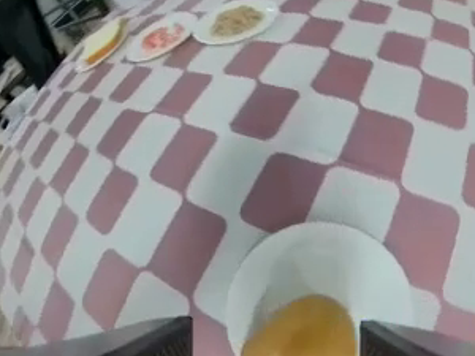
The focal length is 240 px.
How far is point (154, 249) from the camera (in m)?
0.24
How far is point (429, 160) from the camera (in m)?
0.22
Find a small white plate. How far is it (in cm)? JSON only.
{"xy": [317, 257], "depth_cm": 20.0}
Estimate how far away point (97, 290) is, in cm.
23.4
